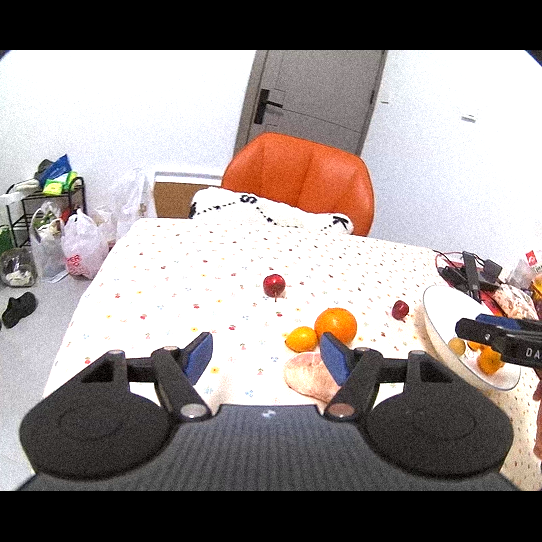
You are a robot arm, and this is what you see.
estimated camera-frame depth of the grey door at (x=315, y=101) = 52.5 inches.
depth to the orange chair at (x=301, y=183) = 30.8 inches.
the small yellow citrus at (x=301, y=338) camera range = 8.9 inches.
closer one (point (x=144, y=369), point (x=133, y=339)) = Point (x=144, y=369).
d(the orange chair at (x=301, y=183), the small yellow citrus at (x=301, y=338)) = 26.3 inches.
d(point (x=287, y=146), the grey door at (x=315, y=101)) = 37.7 inches.
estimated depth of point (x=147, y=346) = 7.8 inches.
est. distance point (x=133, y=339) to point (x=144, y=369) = 5.3 inches.
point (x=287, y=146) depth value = 29.4 inches.
